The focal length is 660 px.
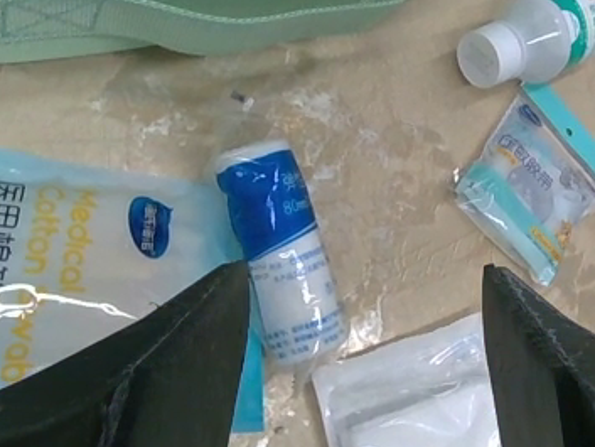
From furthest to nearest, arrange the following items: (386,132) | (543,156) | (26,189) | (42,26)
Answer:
1. (543,156)
2. (386,132)
3. (26,189)
4. (42,26)

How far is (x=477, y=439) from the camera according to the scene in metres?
0.283

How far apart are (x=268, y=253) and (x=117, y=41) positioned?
9.5cm

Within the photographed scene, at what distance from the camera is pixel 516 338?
106mm

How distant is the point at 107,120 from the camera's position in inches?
10.26

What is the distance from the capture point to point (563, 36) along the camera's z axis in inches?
11.87

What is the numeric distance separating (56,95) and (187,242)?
73 millimetres

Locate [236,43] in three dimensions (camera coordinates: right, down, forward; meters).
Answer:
(-0.021, -0.064, 0.236)

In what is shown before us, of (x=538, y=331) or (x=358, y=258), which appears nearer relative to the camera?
(x=538, y=331)

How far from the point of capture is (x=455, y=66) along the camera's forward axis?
0.327 meters

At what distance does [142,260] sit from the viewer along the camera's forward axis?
242 mm

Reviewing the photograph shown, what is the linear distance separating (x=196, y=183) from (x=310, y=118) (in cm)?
6.0

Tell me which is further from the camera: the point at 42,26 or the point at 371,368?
the point at 371,368

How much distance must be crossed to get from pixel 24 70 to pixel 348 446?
0.619ft

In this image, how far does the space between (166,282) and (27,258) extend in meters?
0.044

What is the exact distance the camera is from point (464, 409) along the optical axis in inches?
11.07

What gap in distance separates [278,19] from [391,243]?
0.395 feet

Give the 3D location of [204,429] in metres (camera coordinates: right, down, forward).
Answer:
(-0.015, 0.035, 0.118)

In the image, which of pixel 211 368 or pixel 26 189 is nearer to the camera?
pixel 211 368

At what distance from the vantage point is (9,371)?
220 mm

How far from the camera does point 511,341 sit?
111 mm

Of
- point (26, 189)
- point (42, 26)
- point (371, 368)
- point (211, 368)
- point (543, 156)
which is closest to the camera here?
point (211, 368)

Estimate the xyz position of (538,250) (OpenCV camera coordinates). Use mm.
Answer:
(120, 14, 317)
